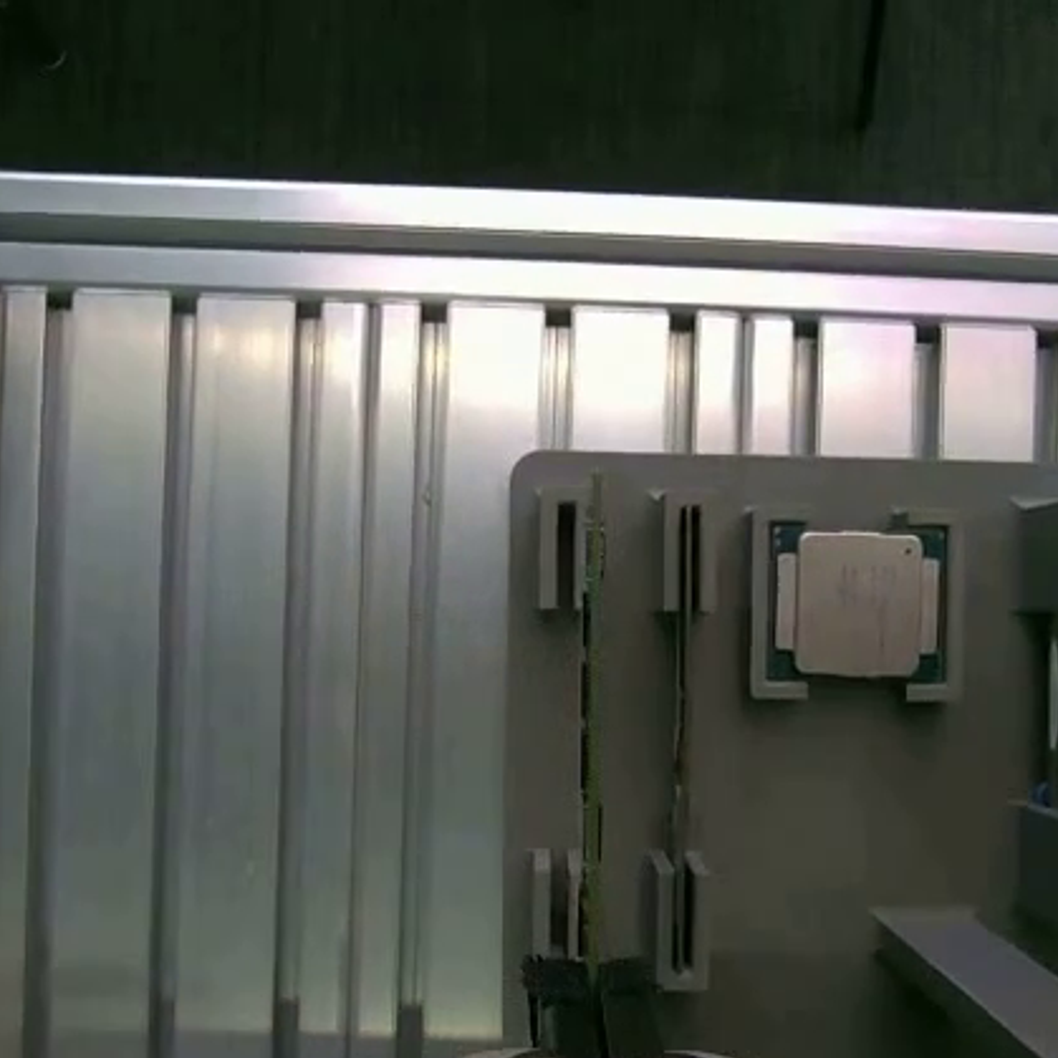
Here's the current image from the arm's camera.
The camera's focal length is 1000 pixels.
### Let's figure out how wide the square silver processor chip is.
Close to 3.9 cm.

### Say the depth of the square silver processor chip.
Looks like 29.7 cm.

